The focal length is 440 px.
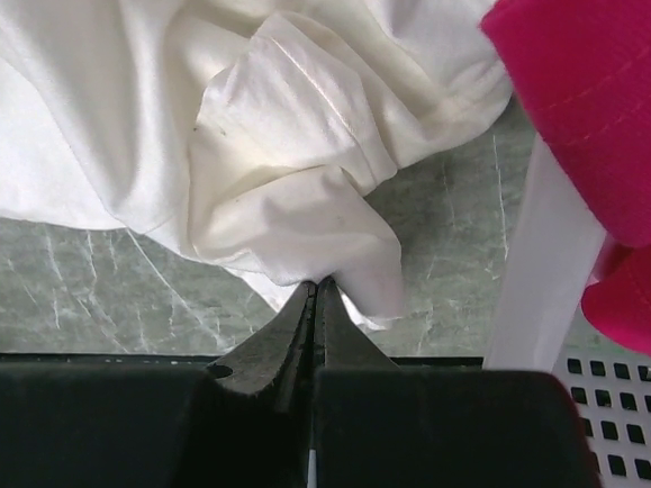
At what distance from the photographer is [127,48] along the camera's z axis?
14.8 centimetres

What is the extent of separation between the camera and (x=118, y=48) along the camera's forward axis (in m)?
0.15

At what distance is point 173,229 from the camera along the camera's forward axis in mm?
182

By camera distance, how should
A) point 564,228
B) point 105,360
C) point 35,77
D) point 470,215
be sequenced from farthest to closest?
1. point 105,360
2. point 470,215
3. point 35,77
4. point 564,228

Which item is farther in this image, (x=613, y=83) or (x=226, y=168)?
(x=226, y=168)

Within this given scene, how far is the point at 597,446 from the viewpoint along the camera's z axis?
0.776ft

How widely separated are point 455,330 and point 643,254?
15.4 cm

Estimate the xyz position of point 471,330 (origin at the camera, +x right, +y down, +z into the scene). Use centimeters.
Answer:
(8.6, 5.0, 25.8)

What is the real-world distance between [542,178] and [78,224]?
9.72 inches

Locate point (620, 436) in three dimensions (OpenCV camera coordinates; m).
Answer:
(0.161, 0.106, 0.238)

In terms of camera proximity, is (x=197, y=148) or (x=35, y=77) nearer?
(x=35, y=77)

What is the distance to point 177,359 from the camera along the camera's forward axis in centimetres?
34.2

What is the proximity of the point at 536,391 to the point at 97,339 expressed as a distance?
375 mm

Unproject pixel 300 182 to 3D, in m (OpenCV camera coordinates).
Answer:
(-0.009, -0.024, 0.169)

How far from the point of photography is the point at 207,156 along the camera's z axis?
0.18 meters

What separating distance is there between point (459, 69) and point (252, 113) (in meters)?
0.07

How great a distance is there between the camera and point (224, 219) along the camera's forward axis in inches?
7.11

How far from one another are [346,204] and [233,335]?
0.18 meters

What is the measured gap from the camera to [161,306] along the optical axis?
0.995 feet

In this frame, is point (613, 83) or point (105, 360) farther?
point (105, 360)

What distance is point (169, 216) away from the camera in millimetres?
178

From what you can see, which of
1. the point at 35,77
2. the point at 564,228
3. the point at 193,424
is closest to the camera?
the point at 193,424

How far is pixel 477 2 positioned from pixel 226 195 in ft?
0.38
